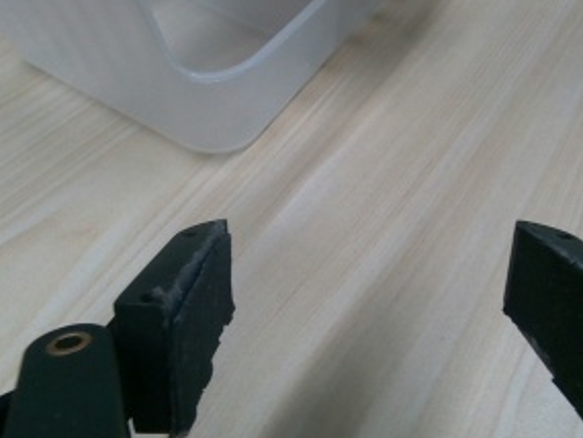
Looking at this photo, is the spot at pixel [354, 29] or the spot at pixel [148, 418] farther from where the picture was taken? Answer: The spot at pixel [354, 29].
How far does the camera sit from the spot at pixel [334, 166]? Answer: 0.191 m.
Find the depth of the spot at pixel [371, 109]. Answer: 0.209 m.
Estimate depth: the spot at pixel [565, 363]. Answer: 0.078 m.
